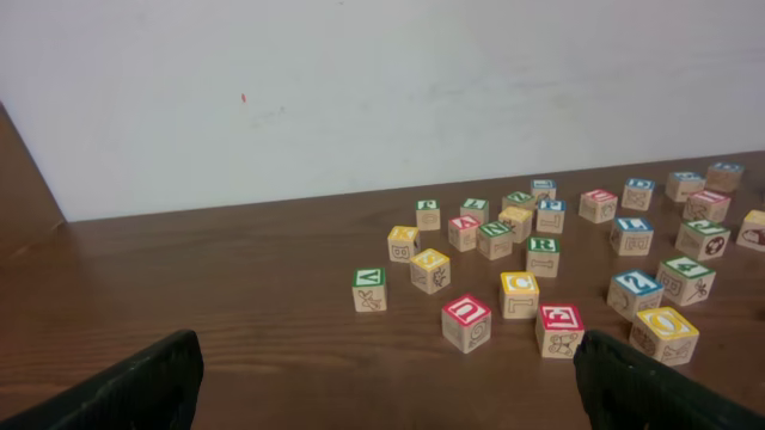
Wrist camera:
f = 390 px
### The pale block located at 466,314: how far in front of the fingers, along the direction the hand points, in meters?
Still 0.178 meters.

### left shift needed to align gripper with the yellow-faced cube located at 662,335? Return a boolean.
False

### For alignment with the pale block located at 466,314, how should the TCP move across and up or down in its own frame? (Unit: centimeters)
Go 6.7 centimeters right and 14.0 centimeters down.

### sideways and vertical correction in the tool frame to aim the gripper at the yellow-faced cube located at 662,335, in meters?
Go 0.200 meters right and 0.127 meters down.

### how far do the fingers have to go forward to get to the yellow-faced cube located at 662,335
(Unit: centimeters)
Looks like 14.1 centimeters.

